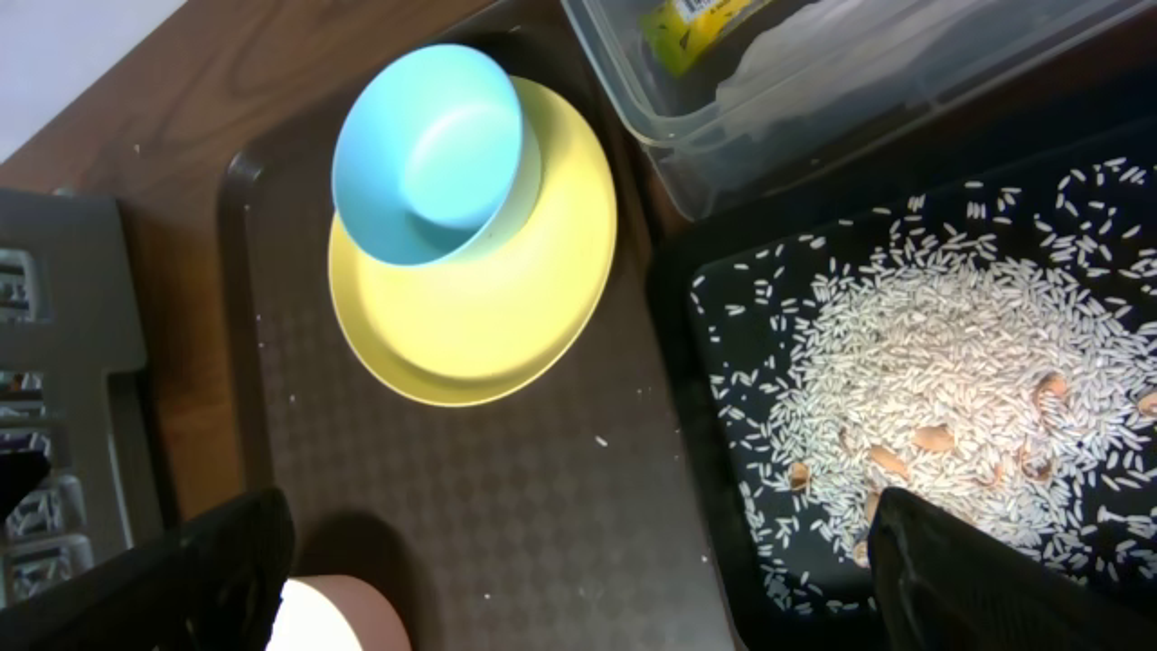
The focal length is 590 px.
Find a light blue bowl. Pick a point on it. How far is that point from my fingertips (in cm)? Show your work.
Where the fingertips would meet: at (571, 538), depth ≈ 9.5 cm
Light blue bowl: at (436, 156), depth ≈ 35.0 cm
Forward = object depth - fingertip depth = 35.0 - 9.5 = 25.5 cm
Right of the fingertips ≈ -8.1 cm
Down from the fingertips ≈ -13.4 cm
Total distance = √(forward² + right² + down²) = √(25.5² + (-8.1)² + (-13.4)²) = 29.9 cm
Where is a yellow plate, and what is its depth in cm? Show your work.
Location: (460, 328)
Edge pixels: (360, 357), (606, 163)
Span in the image = √((606 - 360)² + (357 - 163)²) = 313 px
Real span ≈ 18.0 cm
Depth = focal length · real span / span in the image = 590 · 18.0 / 313 = 33.9 cm
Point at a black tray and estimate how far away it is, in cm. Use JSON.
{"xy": [881, 179], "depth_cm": 25.6}
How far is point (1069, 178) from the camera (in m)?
0.23
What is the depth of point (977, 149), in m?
0.24
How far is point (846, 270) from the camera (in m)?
0.26
